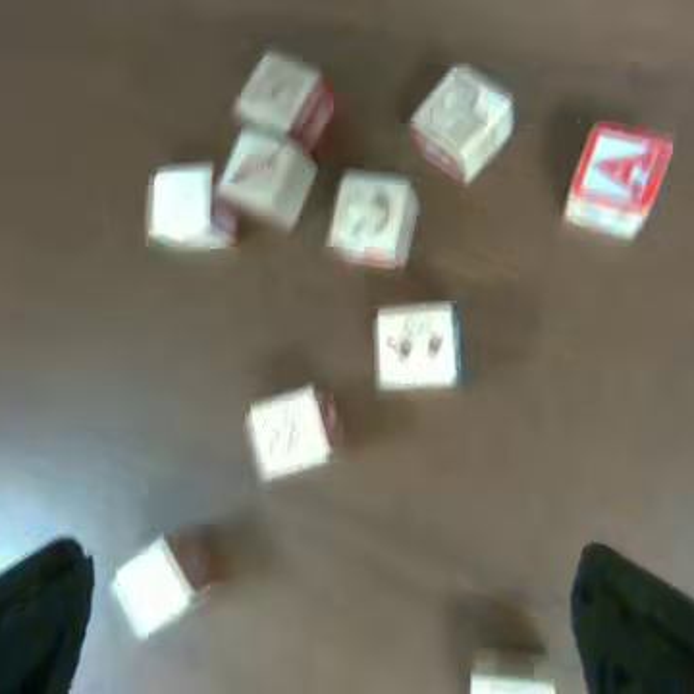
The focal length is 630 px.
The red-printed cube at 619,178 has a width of 32 millimetres.
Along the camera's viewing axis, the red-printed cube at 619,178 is 243 millimetres out.
